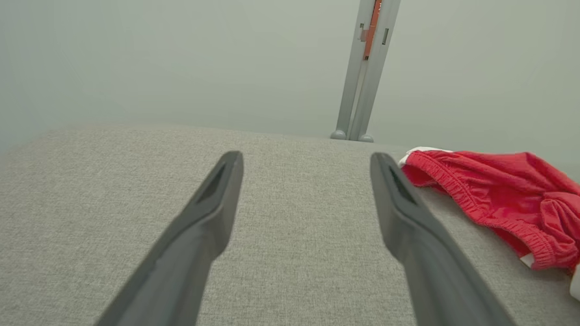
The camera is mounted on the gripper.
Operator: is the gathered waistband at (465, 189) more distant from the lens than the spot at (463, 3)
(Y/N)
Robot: N
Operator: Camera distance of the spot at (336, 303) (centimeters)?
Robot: 23.5 centimeters
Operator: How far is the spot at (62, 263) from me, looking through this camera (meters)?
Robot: 0.242 meters
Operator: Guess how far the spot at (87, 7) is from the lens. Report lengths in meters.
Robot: 0.634 meters
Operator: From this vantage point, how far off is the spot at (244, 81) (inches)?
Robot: 28.7 inches
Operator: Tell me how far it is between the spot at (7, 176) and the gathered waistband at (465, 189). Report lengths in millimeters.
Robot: 475 millimeters
